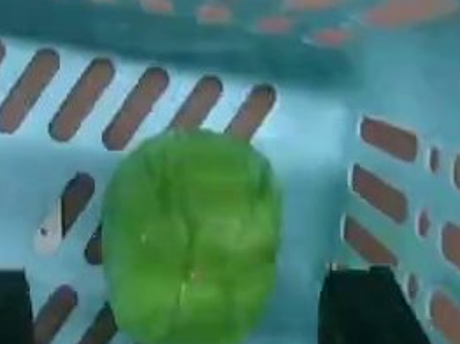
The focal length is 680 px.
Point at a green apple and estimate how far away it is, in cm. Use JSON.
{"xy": [190, 244], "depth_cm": 20.6}
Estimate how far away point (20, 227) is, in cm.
27.2
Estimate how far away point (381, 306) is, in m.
0.120
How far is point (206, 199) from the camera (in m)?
0.210
